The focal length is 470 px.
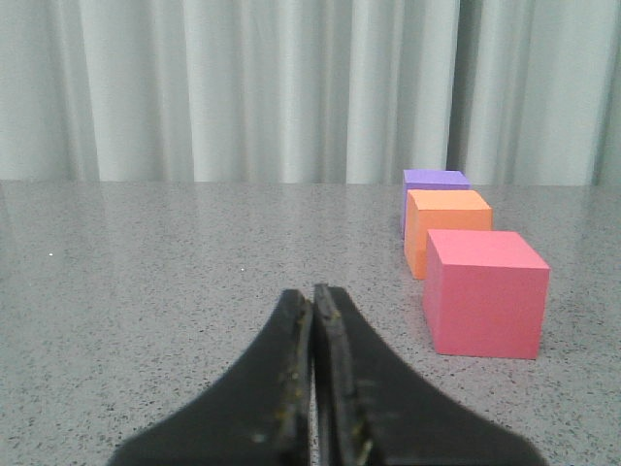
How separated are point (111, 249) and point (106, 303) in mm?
117

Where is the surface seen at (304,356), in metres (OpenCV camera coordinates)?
(-0.001, 0.028, 0.093)

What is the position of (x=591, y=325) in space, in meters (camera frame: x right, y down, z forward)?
(0.191, 0.078, 0.328)

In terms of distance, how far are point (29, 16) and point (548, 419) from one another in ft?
2.548

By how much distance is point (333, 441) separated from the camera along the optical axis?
0.082 metres

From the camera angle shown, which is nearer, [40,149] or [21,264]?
[21,264]

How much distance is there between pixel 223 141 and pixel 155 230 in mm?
244

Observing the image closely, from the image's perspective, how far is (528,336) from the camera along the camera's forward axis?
0.286 m

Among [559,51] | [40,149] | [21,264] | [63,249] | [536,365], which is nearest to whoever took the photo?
[536,365]

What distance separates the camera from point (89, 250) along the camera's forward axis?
0.459 m

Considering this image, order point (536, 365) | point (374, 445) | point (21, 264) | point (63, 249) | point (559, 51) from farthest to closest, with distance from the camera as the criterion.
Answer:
point (559, 51) → point (63, 249) → point (21, 264) → point (536, 365) → point (374, 445)

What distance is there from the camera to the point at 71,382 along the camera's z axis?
10.61 inches

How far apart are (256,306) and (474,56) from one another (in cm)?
50.2

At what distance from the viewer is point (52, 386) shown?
0.267m

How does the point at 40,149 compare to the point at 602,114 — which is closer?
the point at 602,114

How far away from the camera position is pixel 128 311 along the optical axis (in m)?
0.346

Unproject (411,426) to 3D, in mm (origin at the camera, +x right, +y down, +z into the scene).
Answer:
(13, 28, 62)

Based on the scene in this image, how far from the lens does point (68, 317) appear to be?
1.113ft

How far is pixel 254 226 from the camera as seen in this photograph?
525 millimetres

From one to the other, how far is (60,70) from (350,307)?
74.7 centimetres

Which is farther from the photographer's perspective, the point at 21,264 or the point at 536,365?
the point at 21,264

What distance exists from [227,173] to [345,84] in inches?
8.77

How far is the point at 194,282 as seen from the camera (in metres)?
0.391
